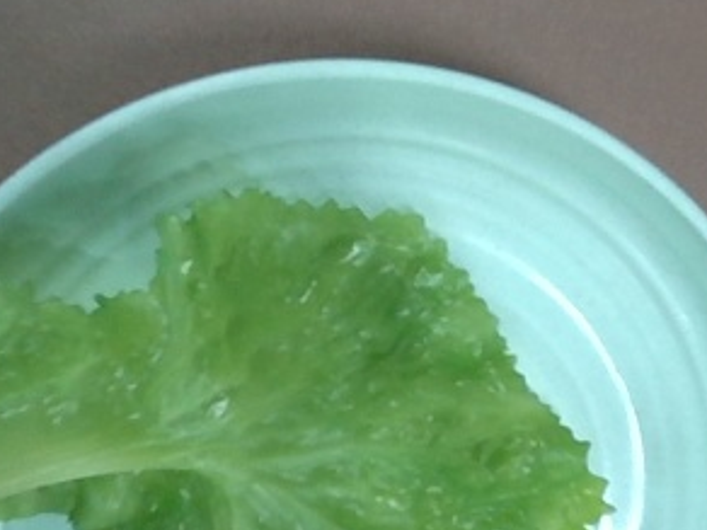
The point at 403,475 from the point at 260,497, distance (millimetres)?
The Euclidean distance from the point at 403,475 to the point at 260,497 measures 30 mm.

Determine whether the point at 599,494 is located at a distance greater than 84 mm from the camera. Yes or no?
Yes

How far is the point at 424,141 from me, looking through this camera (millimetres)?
Along the camera's viewing axis, the point at 424,141 is 188 mm out.

